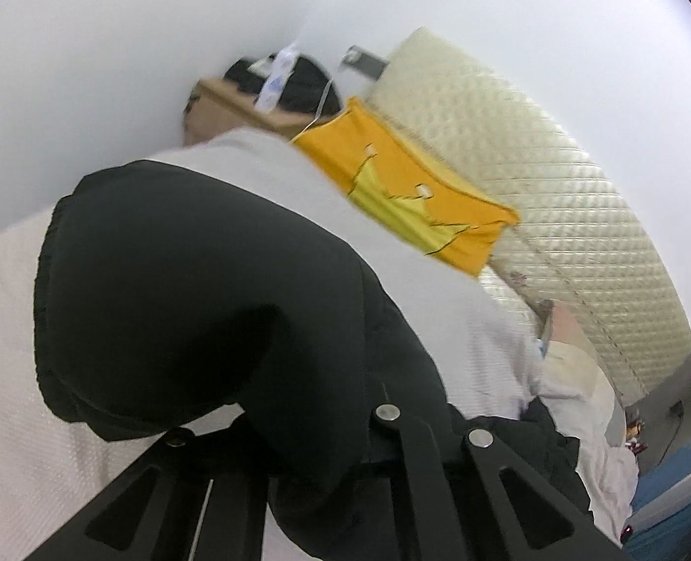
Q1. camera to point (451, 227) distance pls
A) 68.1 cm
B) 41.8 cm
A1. A)

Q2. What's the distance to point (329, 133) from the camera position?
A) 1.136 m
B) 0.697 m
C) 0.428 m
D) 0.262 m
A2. B)

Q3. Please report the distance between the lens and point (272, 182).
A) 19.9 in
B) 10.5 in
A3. A)

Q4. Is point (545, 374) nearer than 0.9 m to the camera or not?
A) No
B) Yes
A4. B)

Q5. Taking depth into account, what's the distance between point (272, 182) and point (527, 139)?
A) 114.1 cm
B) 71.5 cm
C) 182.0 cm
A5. B)

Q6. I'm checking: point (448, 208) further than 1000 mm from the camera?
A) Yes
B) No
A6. B)

